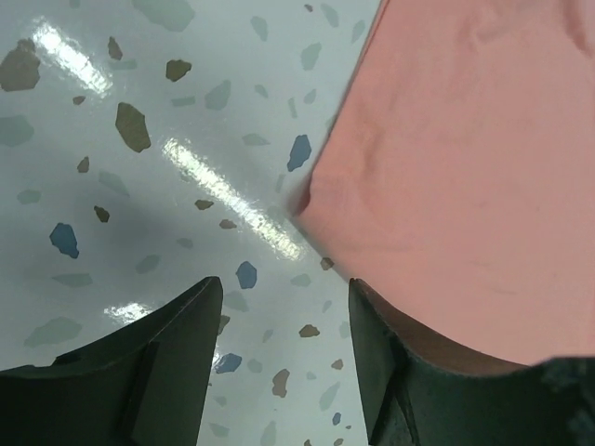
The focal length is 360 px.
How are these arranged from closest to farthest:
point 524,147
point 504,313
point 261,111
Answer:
point 261,111, point 524,147, point 504,313

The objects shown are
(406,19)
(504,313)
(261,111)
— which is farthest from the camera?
(504,313)

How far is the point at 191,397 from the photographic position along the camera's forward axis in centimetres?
10.5

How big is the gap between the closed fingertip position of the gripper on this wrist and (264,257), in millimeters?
56

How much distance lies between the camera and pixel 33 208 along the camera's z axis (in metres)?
0.14

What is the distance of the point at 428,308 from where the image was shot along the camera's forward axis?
0.926ft

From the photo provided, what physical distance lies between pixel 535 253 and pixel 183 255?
33.7cm

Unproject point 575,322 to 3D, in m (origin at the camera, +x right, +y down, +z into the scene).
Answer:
(0.327, 0.116, 0.430)

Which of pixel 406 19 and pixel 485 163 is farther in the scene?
pixel 485 163

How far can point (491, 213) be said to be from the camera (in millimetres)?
303

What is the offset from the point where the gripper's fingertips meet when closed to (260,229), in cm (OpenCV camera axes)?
(-1.5, -2.3, 4.9)

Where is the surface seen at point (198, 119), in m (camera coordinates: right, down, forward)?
(-0.050, -0.050, 0.171)

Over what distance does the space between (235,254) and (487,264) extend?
232 mm

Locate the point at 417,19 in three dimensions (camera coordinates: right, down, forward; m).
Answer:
(0.072, -0.130, 0.227)

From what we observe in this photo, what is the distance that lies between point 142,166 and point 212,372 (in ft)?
0.38

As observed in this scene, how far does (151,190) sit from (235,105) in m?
0.06

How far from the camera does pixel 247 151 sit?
0.19 metres

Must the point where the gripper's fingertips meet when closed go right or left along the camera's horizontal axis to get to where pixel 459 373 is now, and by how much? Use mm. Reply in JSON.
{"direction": "right", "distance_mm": 30}

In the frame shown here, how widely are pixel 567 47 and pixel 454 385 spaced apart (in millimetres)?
389

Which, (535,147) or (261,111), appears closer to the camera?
(261,111)

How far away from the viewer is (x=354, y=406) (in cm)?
26.0

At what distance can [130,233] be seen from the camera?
0.540 ft

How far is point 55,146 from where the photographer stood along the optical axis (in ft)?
0.47

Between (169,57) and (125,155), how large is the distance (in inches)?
1.89

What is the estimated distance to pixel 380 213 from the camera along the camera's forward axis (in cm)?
23.9

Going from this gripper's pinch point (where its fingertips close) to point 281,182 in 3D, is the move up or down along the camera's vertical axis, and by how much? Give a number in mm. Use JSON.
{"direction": "up", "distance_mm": 48}

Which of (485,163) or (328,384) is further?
(485,163)
